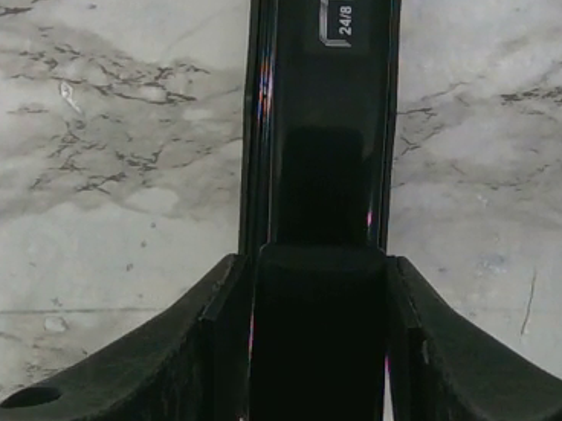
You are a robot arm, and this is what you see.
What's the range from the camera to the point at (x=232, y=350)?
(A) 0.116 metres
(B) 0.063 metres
A
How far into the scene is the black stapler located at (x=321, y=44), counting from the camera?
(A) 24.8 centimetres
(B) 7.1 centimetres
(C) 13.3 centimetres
C
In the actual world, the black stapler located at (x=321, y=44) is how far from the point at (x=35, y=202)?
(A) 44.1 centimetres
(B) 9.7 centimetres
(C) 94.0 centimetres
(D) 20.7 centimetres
B
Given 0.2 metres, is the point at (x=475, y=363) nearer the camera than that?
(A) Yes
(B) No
A
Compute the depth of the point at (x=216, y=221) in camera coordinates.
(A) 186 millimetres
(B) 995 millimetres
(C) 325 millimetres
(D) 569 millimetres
A
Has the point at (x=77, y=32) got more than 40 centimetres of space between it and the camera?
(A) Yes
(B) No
B
